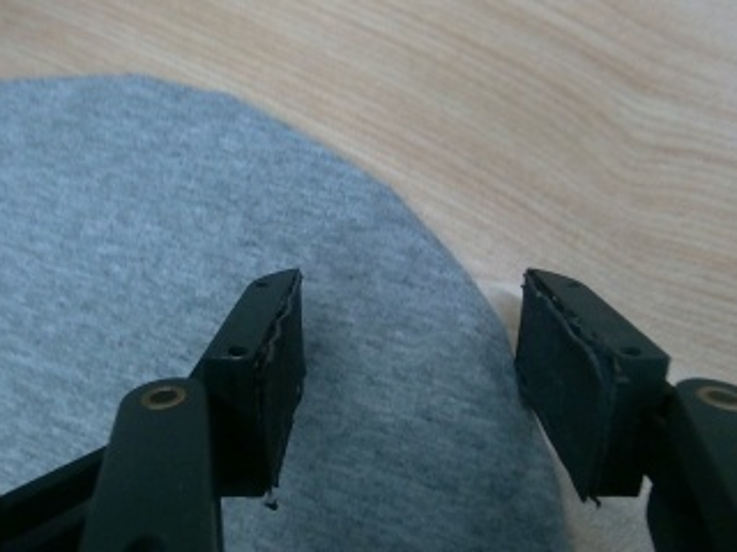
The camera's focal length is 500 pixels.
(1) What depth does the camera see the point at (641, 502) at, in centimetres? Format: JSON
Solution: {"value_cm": 9.9}
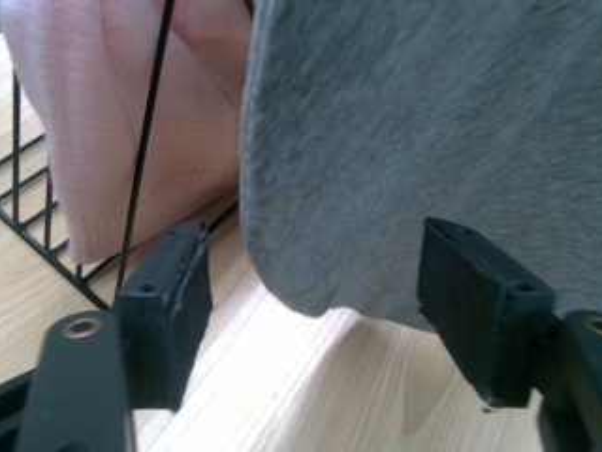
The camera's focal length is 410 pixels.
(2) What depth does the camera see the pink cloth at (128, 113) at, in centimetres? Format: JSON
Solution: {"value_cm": 16.3}
